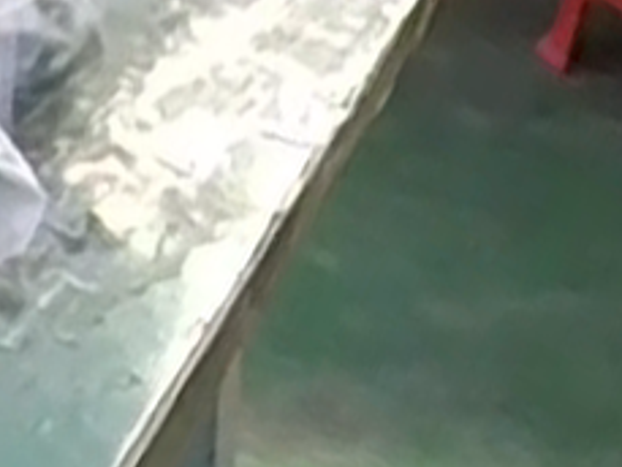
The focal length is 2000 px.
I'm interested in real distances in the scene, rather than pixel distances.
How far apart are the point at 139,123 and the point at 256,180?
0.036 m

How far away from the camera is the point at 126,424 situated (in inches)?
15.43

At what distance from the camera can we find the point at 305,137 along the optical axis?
494mm

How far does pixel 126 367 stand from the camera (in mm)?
407

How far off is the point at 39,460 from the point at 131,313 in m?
0.057

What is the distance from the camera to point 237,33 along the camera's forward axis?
0.542 m

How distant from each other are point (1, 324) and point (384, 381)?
1.232 m

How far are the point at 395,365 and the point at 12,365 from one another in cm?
125.8

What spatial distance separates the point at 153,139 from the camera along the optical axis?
0.482 metres

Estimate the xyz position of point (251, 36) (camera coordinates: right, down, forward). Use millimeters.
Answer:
(-16, -53, 542)

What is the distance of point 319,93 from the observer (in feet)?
1.697

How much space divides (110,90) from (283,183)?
0.200ft

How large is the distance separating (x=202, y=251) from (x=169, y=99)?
68mm

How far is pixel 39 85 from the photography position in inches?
19.64

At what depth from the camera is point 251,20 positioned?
0.548 metres

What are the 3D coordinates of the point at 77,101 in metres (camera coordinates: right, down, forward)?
(-0.058, -0.033, 0.497)

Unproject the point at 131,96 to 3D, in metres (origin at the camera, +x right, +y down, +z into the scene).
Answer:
(-0.045, -0.035, 0.503)

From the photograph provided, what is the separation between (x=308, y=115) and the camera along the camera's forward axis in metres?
0.504
